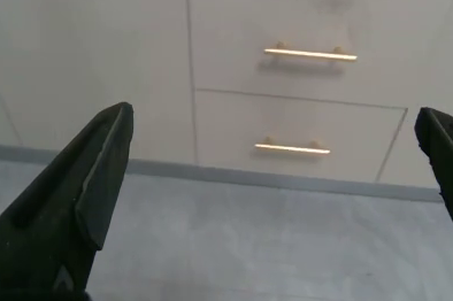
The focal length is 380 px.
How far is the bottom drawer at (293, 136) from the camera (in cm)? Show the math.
True size ≈ 37.3 cm
Edge pixels: (201, 129), (390, 145)
Apparent size = √((390 - 201)² + (145 - 129)²) = 190 px
Depth = focal length × true size / apparent size = 380 × 37.3 / 190 = 74.6 cm
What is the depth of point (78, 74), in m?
0.678
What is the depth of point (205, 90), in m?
0.680
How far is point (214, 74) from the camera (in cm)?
65.4
